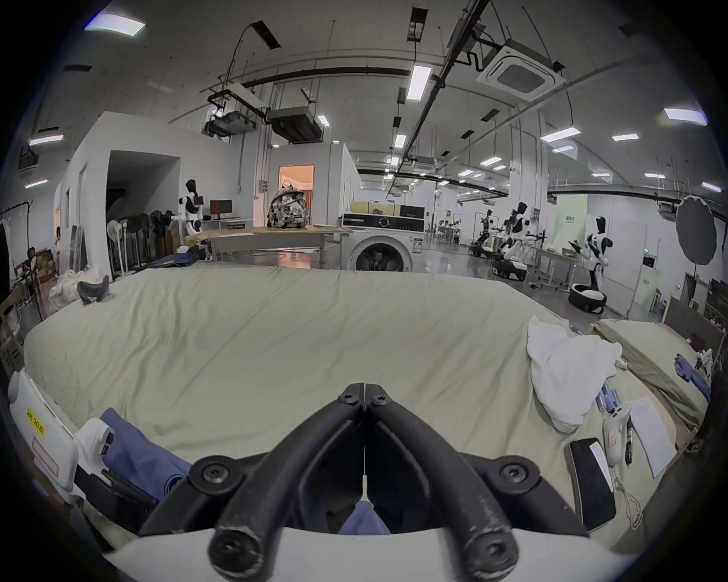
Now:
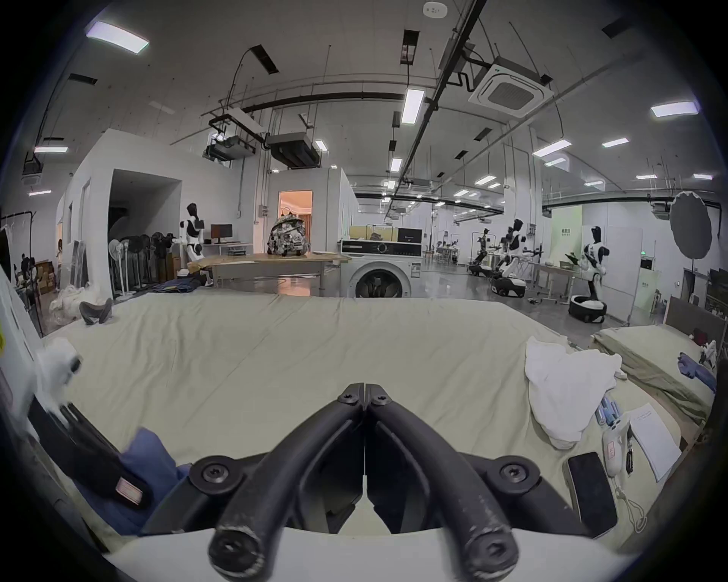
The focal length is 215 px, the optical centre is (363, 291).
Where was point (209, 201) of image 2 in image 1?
[208, 177]
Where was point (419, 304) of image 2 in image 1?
[420, 278]
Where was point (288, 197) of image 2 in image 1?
[289, 172]
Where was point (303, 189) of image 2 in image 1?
[305, 164]
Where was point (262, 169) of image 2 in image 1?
[262, 144]
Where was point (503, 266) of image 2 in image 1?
[505, 248]
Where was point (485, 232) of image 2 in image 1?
[489, 213]
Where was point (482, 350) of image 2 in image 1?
[483, 326]
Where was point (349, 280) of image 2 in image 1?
[350, 253]
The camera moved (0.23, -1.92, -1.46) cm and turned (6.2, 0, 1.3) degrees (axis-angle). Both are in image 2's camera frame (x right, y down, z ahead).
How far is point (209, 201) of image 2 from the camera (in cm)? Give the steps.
In image 1: (208, 177)
Lens distortion: too large to triangulate
Depth ~ 439.3 cm
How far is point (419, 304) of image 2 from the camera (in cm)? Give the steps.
In image 1: (420, 278)
Lens distortion: small
With the camera's turn undone = (420, 278) rotated by (-6.2, 0, -1.3) degrees = (420, 300)
Parallax in y = 300 - 304 = -4 px, too small to triangulate
Depth ~ 95.5 cm
